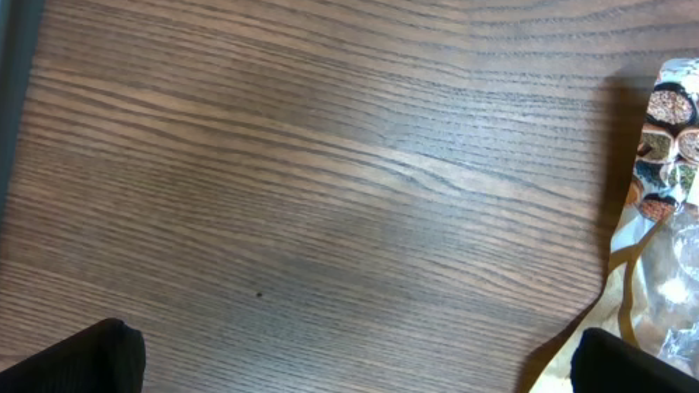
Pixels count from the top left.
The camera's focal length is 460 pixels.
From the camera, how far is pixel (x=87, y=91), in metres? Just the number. 0.252
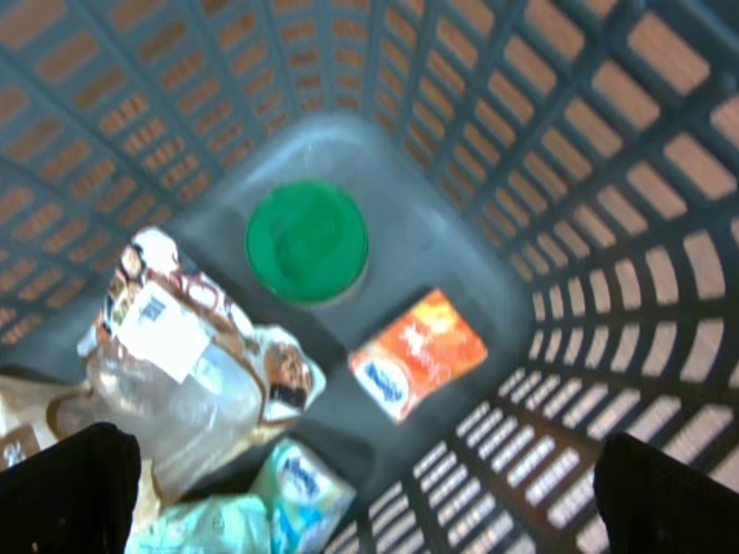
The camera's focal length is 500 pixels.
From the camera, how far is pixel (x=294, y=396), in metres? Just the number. 0.319
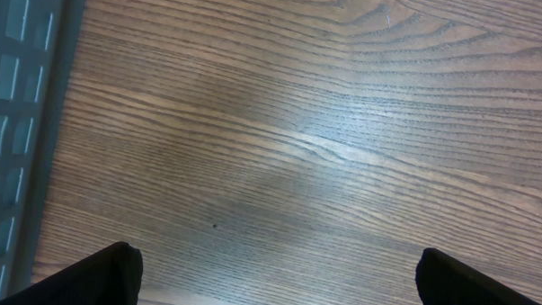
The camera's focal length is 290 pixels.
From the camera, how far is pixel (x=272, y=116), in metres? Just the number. 0.252
